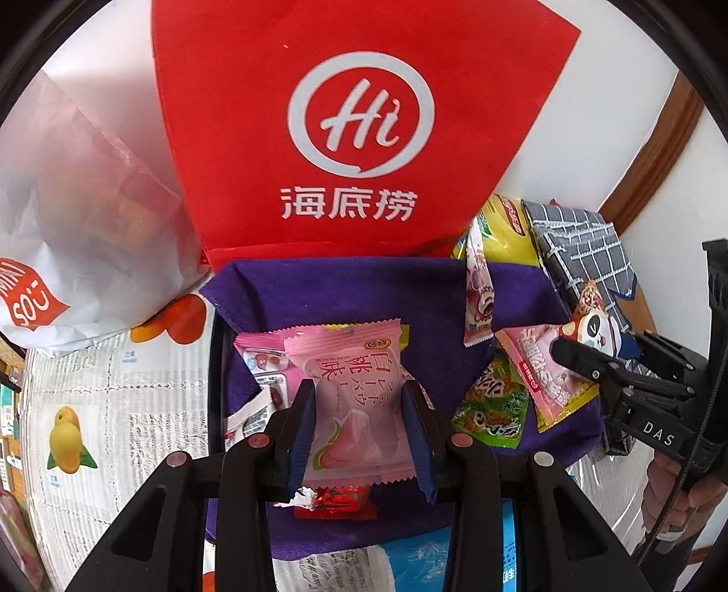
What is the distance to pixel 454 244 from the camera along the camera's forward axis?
24.2cm

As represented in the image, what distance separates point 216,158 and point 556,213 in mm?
402

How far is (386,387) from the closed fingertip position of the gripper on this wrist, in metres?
0.026

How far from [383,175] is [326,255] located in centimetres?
8.4

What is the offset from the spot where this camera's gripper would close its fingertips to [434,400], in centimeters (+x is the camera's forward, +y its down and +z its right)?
(8.1, 3.3, 6.0)

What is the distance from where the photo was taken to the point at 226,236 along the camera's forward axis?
186 millimetres

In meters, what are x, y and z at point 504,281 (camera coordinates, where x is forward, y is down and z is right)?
(0.266, -0.037, 0.154)

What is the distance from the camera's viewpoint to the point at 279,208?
176 millimetres

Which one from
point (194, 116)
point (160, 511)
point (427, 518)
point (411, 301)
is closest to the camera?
point (160, 511)

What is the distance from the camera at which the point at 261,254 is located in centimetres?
20.9

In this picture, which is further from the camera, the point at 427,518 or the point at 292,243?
the point at 292,243

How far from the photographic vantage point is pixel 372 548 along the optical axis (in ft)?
0.464

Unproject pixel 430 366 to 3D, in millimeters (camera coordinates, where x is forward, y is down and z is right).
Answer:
(226, 42, 59)

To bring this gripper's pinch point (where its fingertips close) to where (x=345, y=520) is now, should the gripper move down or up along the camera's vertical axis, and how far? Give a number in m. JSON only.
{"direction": "down", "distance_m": 0.098}

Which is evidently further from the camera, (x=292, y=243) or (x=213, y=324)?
(x=292, y=243)

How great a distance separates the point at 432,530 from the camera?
12.8 cm

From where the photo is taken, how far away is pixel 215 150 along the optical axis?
0.124 metres

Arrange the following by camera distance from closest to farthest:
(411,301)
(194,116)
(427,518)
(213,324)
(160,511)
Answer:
(160,511)
(194,116)
(427,518)
(213,324)
(411,301)

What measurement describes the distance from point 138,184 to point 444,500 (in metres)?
0.251

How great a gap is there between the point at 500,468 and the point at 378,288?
0.193m

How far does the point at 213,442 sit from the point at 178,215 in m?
0.182

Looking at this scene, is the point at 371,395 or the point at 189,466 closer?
the point at 189,466

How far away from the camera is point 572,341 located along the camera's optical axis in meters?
0.138

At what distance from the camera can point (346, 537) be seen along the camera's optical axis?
4.95 inches

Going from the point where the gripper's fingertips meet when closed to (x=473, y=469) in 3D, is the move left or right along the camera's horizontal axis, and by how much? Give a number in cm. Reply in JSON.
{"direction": "right", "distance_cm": 3.1}

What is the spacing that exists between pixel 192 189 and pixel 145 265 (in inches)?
2.93

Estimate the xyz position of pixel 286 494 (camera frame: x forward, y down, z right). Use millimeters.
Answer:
(62, 48, -19)
